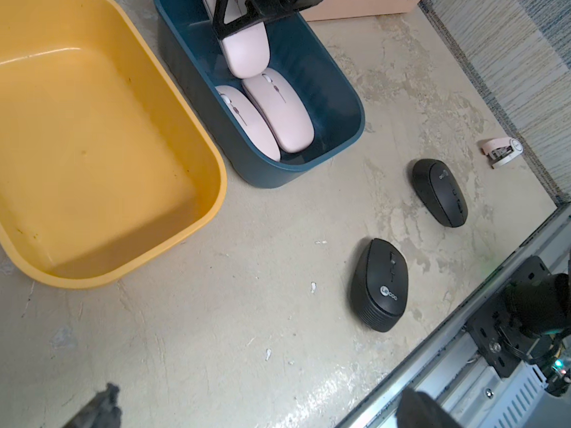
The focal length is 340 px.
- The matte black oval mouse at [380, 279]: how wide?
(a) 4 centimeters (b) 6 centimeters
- b
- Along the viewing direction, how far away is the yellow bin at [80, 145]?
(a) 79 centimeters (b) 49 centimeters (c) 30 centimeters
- c
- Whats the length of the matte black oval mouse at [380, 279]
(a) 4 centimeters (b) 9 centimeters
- b
